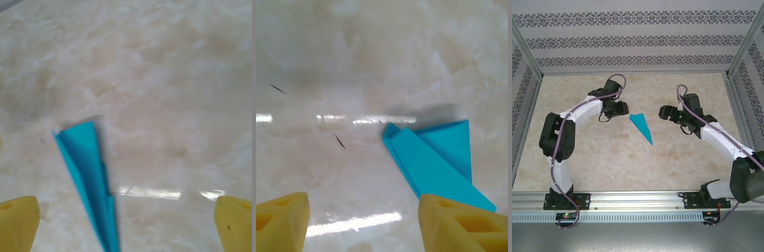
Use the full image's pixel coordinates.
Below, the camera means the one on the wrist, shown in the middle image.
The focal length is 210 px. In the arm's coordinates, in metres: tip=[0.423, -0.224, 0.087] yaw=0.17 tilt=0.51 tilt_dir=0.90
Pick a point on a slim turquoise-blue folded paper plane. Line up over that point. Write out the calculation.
Slim turquoise-blue folded paper plane: at (434, 163)
Going straight down, the gripper lands at: (329, 162)
Offset right in the picture ≈ 0.079 m
Offset up in the picture ≈ -0.002 m
Picture right, in the arm's axes = (cos(yaw), sin(yaw)) = (cos(0.17), sin(0.17)) = (0.986, 0.169)
Picture up, in the arm's axes = (-sin(yaw), cos(yaw)) = (-0.169, 0.986)
Move = offset right × picture right + offset up × picture up = 0.079 × (0.986, 0.169) + (-0.002) × (-0.169, 0.986) = (0.078, 0.011) m
New position = tip + move = (0.423, -0.224) + (0.078, 0.011) = (0.501, -0.213) m
Length of the move = √(0.078² + 0.011²) = 0.079 m
Lined up before moving (within 0.02 m)? 0.079 ≥ 0.02, so no
